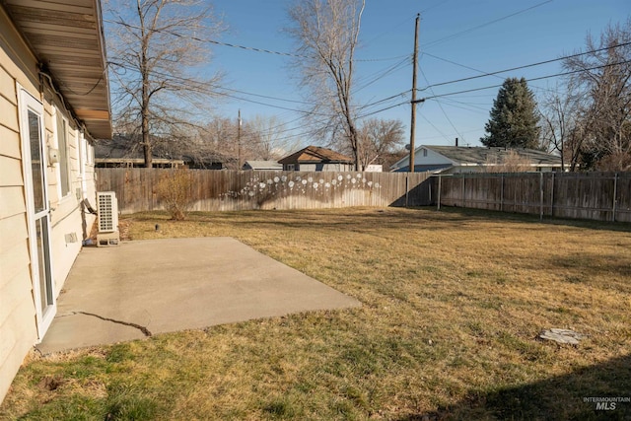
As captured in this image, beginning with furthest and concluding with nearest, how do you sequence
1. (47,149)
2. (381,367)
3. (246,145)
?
(246,145) > (47,149) > (381,367)

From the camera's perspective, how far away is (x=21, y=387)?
227 cm

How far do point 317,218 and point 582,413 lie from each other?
423 inches

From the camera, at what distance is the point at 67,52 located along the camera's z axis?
3.81 m

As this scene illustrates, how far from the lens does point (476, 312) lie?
12.7ft

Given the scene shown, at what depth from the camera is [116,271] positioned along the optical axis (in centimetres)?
525

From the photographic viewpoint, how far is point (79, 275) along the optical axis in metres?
5.05

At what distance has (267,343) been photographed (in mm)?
3088

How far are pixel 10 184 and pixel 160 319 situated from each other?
162 cm

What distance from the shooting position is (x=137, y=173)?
13406mm

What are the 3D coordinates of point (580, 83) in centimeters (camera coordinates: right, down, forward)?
(1238, -595, 1836)

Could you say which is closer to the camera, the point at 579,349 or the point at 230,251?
the point at 579,349

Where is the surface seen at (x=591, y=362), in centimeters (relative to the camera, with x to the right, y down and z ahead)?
(199, 110, 283)

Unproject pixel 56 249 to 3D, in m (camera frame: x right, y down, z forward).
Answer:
(-2.78, 0.42, 4.21)

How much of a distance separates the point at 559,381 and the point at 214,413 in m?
2.20

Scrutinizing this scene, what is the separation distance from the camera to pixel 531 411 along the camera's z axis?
225cm

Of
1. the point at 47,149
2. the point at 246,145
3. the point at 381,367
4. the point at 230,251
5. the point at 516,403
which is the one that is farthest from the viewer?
the point at 246,145

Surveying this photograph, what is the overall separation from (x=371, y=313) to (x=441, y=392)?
1.41 metres

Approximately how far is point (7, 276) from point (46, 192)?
1.37 meters

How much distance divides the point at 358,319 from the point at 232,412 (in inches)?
66.9

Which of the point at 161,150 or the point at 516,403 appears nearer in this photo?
the point at 516,403

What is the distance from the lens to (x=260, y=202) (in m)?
15.6
